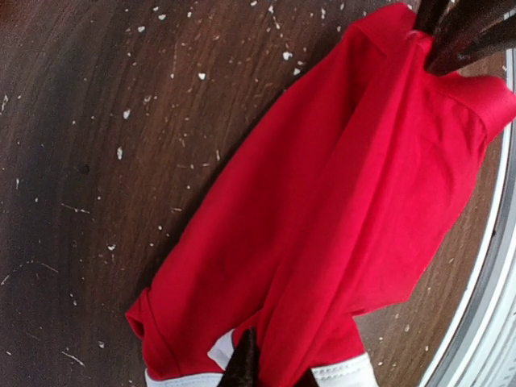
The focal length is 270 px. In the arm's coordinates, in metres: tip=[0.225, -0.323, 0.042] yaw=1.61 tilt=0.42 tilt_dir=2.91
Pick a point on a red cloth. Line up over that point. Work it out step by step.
Red cloth: pixel (278, 238)
Where the gripper would land: (268, 339)
Offset right in the picture ≈ 0.006 m
Offset up in the picture ≈ 0.037 m
Picture right, in the arm's axes = (cos(yaw), sin(yaw)) = (cos(1.61), sin(1.61)) = (-0.039, 0.999)
Picture up, in the arm's axes = (-sin(yaw), cos(yaw)) = (-0.999, -0.039)
Move = offset right · picture right + offset up · picture up = 0.006 · (-0.039, 0.999) + 0.037 · (-0.999, -0.039) = (-0.037, 0.005) m
New position = tip + move = (0.225, -0.323) + (-0.037, 0.005) = (0.188, -0.318) m
Distance to move = √((-0.037)² + 0.005²) = 0.037 m
Lined up to begin with (within 0.02 m)? 0.037 ≥ 0.02, so no
